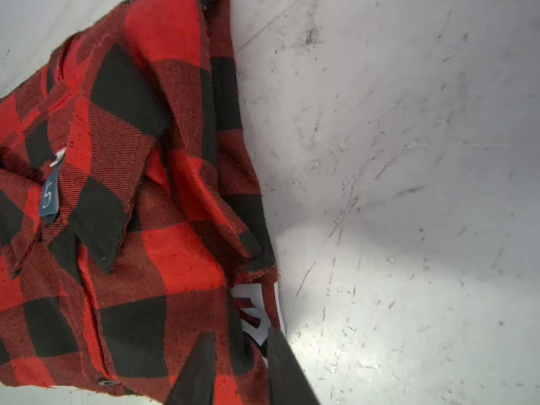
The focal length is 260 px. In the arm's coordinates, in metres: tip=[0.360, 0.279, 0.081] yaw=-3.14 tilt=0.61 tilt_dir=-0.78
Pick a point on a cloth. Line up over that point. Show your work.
Cloth: pixel (101, 289)
Spot straight below the gripper: (274, 294)
Offset right in the picture ≈ -0.085 m
Offset up in the picture ≈ 0.002 m
Picture right, in the arm's axes = (cos(yaw), sin(yaw)) = (cos(-3.14), sin(-3.14)) = (-1.000, -0.002)
Picture up, in the arm's axes = (-sin(yaw), cos(yaw)) = (0.002, -1.000)
Move = offset right × picture right + offset up × picture up = -0.085 × (-1.000, -0.002) + 0.002 × (0.002, -1.000) = (0.085, -0.002) m
New position = tip + move = (0.360, 0.279) + (0.085, -0.002) = (0.445, 0.277) m
Length of the move = √(0.085² + (-0.002)²) = 0.085 m
Lined up before moving (within 0.02 m)? 0.085 ≥ 0.02, so no
